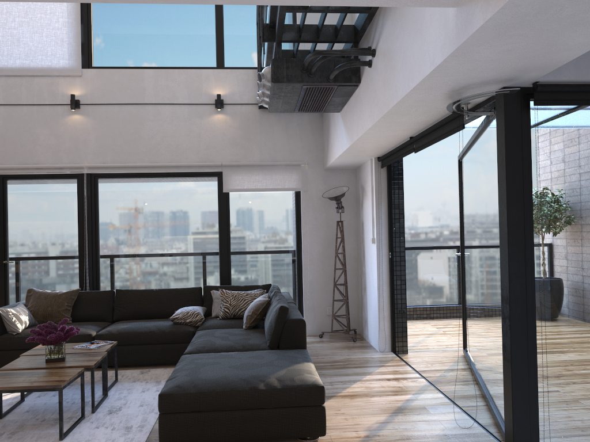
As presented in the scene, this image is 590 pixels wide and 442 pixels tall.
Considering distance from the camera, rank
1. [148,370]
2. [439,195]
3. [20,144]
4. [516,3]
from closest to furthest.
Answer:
1. [516,3]
2. [148,370]
3. [20,144]
4. [439,195]

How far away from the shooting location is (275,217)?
6369mm

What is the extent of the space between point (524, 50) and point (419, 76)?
570 mm

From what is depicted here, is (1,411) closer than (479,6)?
No

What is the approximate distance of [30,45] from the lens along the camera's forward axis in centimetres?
606

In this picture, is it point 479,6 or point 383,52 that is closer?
point 479,6

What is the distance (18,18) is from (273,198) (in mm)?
3698

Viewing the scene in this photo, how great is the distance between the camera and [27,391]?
3.18 metres

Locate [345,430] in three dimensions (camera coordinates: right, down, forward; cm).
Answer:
(32, 129, 326)

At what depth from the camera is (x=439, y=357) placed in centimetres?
523

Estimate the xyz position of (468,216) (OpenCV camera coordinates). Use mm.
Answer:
(1599, -112, 4703)

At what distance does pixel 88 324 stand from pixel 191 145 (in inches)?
93.7

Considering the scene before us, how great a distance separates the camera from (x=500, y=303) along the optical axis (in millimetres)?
3190

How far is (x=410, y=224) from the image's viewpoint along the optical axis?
4270 cm

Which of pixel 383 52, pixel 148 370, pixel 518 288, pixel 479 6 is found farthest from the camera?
pixel 148 370

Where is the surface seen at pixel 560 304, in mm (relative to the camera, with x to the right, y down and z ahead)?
(1491, 427, 2872)

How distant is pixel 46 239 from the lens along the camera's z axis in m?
6.14

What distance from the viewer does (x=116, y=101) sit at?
615 centimetres

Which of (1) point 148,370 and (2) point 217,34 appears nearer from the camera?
(1) point 148,370

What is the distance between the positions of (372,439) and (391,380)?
1.26 metres

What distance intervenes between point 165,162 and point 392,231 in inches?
112

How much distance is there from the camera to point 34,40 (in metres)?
6.06

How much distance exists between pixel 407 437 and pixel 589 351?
45.8 inches
